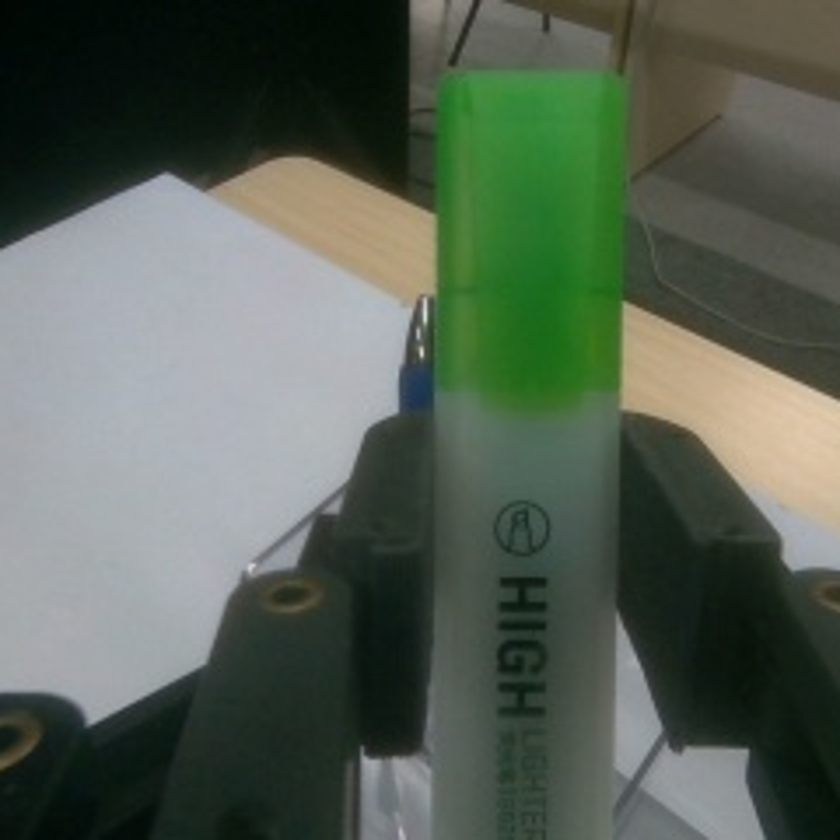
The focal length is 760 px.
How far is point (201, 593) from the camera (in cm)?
27.1
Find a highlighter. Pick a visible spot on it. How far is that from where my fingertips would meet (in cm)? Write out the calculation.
Where the fingertips would meet: at (517, 464), depth ≈ 11.2 cm
Highlighter: at (530, 456), depth ≈ 7.7 cm
Ahead = object depth - fingertip depth = 7.7 - 11.2 = -3.5 cm
Right of the fingertips ≈ -0.1 cm
Down from the fingertips ≈ -0.3 cm
Straight-line distance = √(ahead² + right² + down²) = √((-3.5)² + (-0.1)² + (-0.3)²) = 3.5 cm
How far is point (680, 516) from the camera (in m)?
0.07
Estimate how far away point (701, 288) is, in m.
1.56
